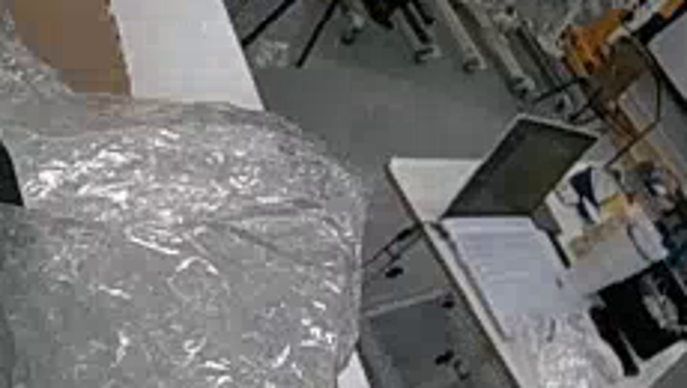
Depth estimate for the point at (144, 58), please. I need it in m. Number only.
0.723
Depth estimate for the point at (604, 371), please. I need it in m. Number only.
1.234
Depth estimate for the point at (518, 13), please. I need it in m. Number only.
5.387
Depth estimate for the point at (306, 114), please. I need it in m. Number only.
2.629
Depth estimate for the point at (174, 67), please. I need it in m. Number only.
0.748
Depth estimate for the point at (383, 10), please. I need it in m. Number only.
3.516
